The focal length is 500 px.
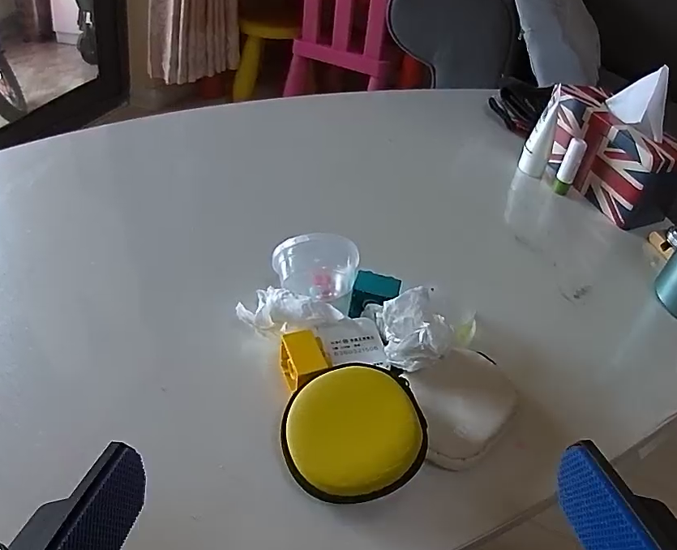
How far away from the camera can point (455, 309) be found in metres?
0.373

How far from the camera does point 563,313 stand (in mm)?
385

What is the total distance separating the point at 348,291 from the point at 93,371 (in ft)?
0.596

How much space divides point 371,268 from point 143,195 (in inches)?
8.81

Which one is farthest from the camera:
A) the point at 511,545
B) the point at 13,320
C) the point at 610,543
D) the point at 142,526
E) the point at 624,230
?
the point at 511,545

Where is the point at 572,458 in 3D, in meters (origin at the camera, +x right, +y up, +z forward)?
(0.053, -0.041, 0.098)

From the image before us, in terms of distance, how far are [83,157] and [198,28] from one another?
3.342 ft

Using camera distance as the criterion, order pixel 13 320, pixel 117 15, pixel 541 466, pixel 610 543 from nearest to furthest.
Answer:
pixel 610 543 < pixel 541 466 < pixel 13 320 < pixel 117 15

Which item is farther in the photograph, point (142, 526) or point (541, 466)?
point (541, 466)

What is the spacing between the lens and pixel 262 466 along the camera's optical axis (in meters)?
0.267

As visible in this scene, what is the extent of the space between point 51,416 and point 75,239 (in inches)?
6.82

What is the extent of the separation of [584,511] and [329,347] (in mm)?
231

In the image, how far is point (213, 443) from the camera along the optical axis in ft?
0.899

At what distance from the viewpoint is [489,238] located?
17.47 inches

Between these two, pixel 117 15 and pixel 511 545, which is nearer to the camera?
pixel 511 545

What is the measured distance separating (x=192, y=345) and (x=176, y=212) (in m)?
0.150

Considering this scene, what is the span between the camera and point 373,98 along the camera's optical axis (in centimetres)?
64.0

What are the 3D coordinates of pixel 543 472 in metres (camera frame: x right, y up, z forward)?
(0.130, -0.124, 0.279)

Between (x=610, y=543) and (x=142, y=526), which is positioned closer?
(x=610, y=543)

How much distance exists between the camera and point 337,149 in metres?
0.528

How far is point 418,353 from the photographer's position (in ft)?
0.935

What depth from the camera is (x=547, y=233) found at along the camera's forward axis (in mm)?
464

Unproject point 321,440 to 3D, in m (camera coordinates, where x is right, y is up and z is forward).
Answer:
(-0.009, -0.086, 0.249)
